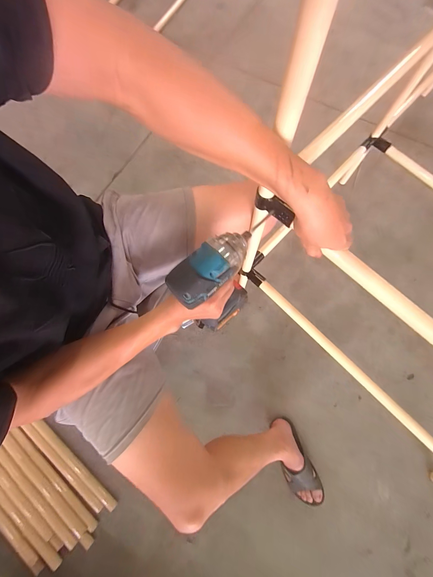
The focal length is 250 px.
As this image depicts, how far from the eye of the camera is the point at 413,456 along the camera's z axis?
79.2 centimetres

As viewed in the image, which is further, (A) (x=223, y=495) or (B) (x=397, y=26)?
(B) (x=397, y=26)

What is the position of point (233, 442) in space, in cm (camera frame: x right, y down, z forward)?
(4.1, 36.6, 59.8)

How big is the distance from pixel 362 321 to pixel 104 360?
0.914 metres

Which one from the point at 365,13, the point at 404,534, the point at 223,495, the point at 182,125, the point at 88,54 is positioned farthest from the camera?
the point at 365,13

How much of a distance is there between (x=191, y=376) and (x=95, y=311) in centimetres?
52.5

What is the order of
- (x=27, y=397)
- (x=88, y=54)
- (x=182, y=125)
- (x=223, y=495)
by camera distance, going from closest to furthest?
1. (x=88, y=54)
2. (x=182, y=125)
3. (x=27, y=397)
4. (x=223, y=495)

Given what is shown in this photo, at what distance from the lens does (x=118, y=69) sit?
21.4 cm

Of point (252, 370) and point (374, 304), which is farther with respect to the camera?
point (374, 304)

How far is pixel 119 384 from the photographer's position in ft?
1.426

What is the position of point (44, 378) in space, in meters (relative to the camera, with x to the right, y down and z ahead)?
(-0.237, 0.124, 0.346)

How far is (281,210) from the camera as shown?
15.70 inches

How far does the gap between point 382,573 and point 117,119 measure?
6.277 feet

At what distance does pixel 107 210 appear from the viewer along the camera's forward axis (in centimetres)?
47.3

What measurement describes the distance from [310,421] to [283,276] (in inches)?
20.16

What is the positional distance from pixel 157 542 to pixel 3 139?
3.398ft

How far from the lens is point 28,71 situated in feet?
0.601

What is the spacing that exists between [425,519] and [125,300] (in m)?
1.076

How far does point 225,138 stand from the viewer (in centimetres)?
26.0

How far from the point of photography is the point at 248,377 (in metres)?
0.884

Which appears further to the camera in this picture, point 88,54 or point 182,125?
point 182,125

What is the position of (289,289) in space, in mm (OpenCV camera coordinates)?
(275, 3, 946)

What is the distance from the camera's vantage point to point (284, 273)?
0.979 m
